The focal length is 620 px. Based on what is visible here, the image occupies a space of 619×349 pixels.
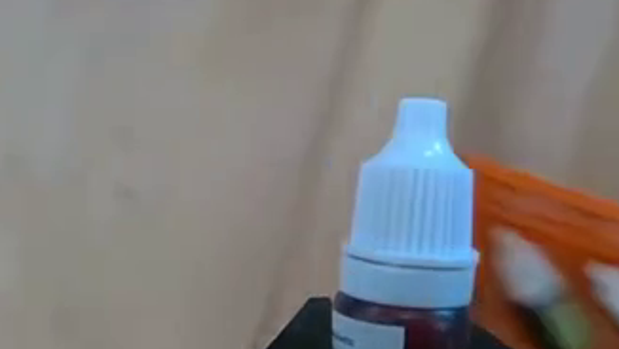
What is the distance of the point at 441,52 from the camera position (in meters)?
0.23

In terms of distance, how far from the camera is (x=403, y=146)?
78mm

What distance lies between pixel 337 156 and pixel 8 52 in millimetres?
127

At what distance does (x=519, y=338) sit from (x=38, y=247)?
0.571 ft

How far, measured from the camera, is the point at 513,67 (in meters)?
0.23

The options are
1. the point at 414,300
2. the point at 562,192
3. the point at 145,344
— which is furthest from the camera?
the point at 145,344

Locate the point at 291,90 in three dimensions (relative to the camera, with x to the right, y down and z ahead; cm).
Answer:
(-0.7, -3.1, 22.8)

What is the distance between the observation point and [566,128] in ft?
0.74

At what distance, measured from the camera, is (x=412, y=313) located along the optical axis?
7.2 centimetres

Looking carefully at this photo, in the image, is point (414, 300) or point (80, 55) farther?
point (80, 55)

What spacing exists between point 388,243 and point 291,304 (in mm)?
156

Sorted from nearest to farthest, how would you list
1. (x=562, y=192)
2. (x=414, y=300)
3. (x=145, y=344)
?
1. (x=414, y=300)
2. (x=562, y=192)
3. (x=145, y=344)

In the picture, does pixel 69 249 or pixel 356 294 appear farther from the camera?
pixel 69 249

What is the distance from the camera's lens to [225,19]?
230mm

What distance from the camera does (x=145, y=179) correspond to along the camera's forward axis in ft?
0.75

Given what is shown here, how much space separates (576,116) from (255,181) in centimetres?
12.0

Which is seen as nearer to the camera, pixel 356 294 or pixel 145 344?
pixel 356 294

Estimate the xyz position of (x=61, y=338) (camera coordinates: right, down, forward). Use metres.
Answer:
(-0.092, 0.061, 0.227)

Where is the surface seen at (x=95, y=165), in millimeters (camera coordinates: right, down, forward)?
(-79, -3, 229)

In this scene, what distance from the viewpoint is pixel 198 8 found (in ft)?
0.76

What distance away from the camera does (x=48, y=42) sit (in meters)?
0.23

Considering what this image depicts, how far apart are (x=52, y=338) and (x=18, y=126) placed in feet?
0.26

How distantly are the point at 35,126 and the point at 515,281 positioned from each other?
17.9cm
